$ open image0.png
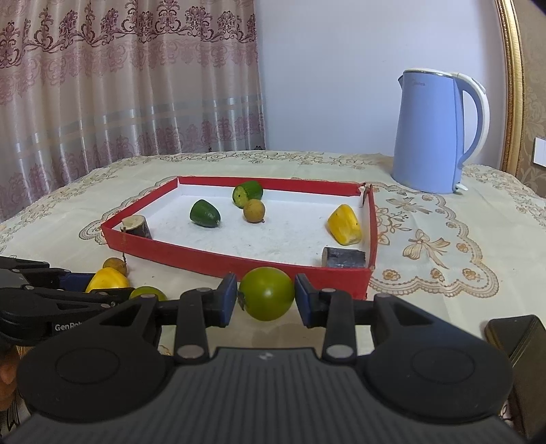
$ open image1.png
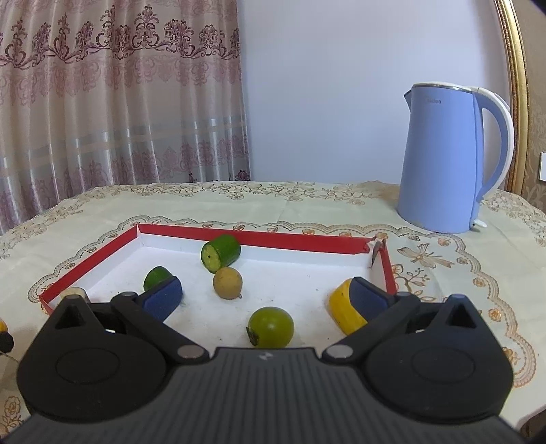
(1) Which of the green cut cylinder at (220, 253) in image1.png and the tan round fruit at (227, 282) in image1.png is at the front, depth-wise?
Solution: the tan round fruit
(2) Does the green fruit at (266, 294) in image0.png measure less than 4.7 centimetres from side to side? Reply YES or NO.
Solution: YES
